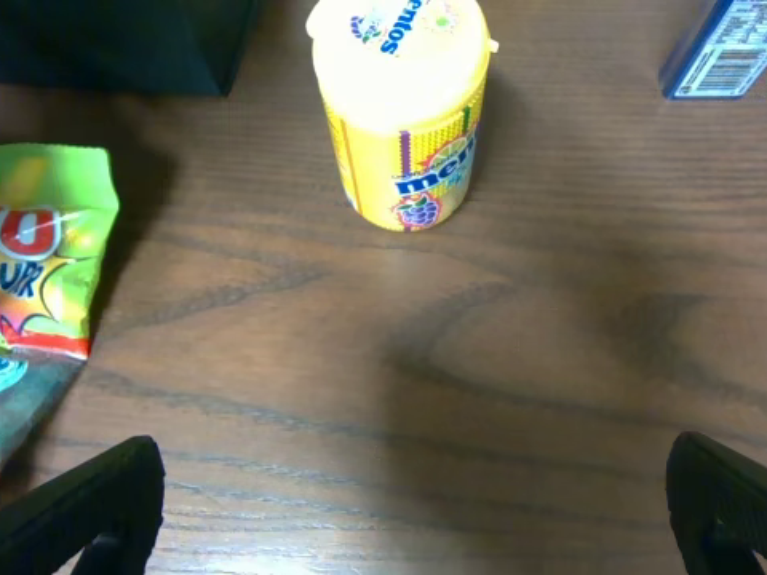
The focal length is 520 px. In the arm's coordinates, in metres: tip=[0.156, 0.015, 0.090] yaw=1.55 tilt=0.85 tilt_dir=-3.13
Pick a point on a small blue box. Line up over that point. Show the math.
Small blue box: at (727, 48)
Going straight down, the gripper lands at: (414, 496)
Error right in the picture ≈ 0.136 m
Error up in the picture ≈ 0.180 m
Picture right, in the arm's axes = (cos(yaw), sin(yaw)) = (cos(1.55), sin(1.55)) = (0.021, 1.000)
Picture up, in the arm's axes = (-sin(yaw), cos(yaw)) = (-1.000, 0.021)
Move = error right × picture right + error up × picture up = 0.136 × (0.021, 1.000) + 0.180 × (-1.000, 0.021) = (-0.177, 0.140) m
New position = tip + move = (0.156, 0.015) + (-0.177, 0.140) = (-0.021, 0.155) m
Length of the move = √((-0.177)² + 0.140²) = 0.226 m
Already lined up (within 0.02 m)? 0.226 ≥ 0.02, so no
